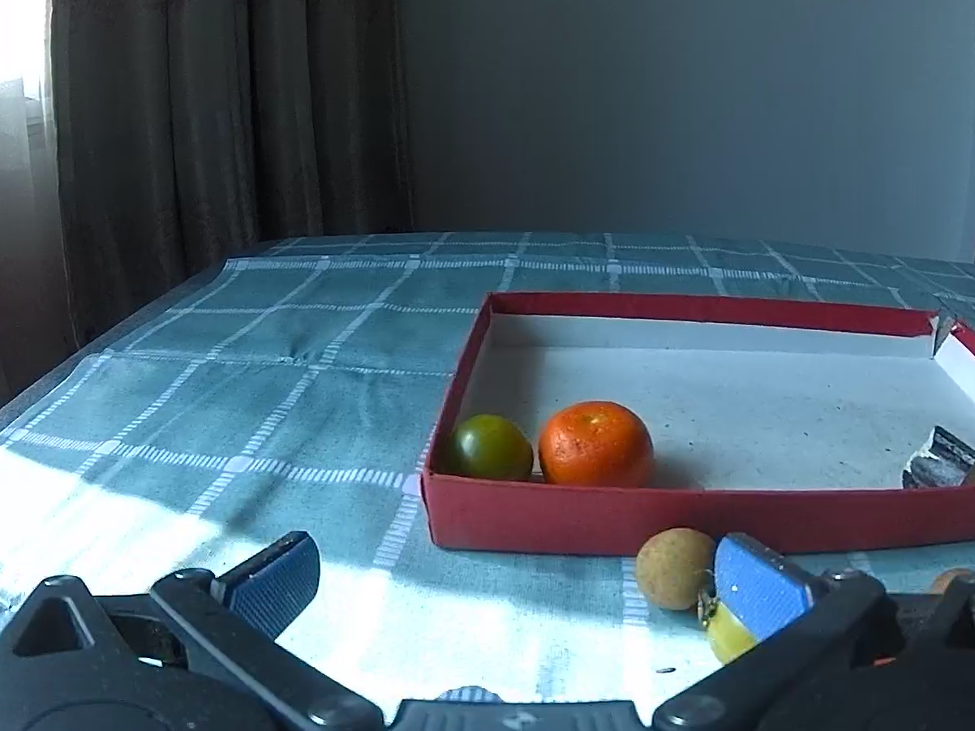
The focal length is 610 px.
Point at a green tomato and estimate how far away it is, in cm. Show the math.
Location: (491, 445)
Edge pixels: (451, 443), (532, 449)
Apparent size = √((532 - 451)² + (449 - 443)²) = 81 px
Physical size ≈ 3.1 cm
Depth = focal length × physical size / apparent size = 610 × 3.1 / 81 = 23.3 cm
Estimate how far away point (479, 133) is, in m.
1.218
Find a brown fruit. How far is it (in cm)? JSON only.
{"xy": [674, 567], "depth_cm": 17.7}
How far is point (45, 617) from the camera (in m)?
0.071
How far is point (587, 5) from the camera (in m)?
1.023
